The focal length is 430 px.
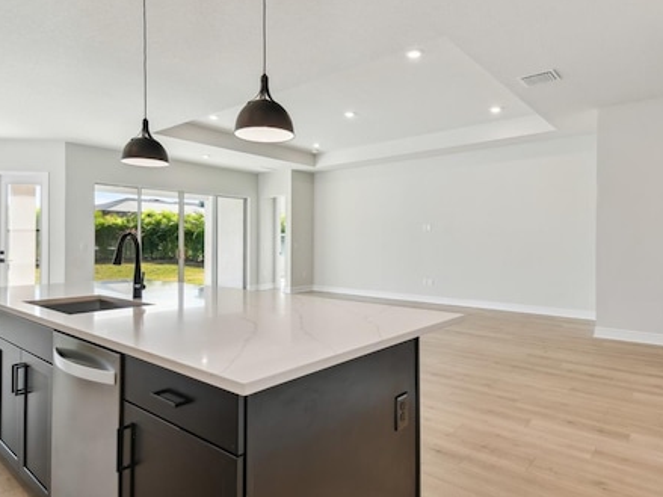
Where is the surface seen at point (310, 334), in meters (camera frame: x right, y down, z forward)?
(-0.07, 0.29, 1.48)

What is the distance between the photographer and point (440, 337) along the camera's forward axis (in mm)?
5350

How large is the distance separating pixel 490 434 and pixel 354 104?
14.2 feet

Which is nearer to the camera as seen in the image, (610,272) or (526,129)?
(610,272)

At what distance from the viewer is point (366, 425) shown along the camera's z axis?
1464mm

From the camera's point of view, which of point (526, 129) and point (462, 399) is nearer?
point (462, 399)

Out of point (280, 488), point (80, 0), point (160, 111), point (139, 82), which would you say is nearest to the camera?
point (280, 488)

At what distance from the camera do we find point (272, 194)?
32.5 feet

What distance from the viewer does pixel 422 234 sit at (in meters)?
8.34

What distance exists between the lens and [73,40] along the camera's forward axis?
11.4ft

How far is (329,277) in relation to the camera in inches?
391

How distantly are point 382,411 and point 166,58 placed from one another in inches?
142

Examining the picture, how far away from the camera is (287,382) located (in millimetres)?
1180

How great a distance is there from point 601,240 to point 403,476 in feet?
15.5

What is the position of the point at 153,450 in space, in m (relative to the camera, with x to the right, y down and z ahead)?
(-0.53, 0.61, 1.31)

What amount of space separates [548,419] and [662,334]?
9.68ft

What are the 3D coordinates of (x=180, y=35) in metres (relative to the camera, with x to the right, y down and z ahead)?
(-1.20, -1.69, 3.38)

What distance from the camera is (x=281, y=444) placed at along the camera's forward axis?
1.16m

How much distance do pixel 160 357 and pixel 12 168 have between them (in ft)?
24.8

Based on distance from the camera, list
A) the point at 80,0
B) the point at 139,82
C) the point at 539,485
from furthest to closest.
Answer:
the point at 139,82 → the point at 80,0 → the point at 539,485

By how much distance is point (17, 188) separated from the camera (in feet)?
23.1

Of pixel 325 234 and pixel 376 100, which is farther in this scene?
pixel 325 234

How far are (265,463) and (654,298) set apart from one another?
538 centimetres
